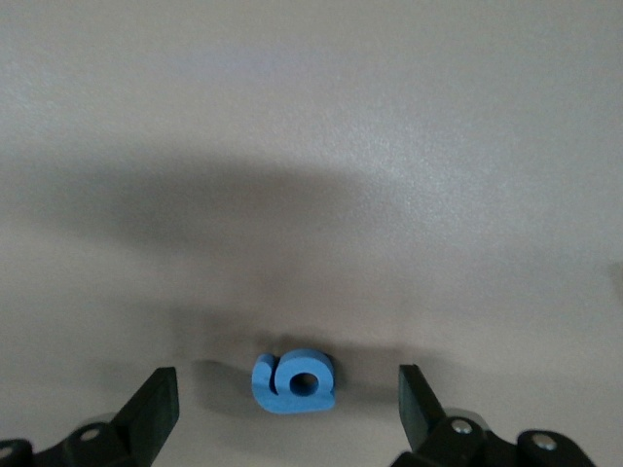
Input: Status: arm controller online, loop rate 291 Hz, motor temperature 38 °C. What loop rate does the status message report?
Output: The reported loop rate is 291 Hz.
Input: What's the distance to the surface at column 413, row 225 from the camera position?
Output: approx. 14.9 centimeters
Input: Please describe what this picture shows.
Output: A small, curved blue piece that looks like a letter or number lies on a plain pale surface between two black gripper fingers.
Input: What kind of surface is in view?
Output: A plain, light grey surface
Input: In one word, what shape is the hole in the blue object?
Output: Round
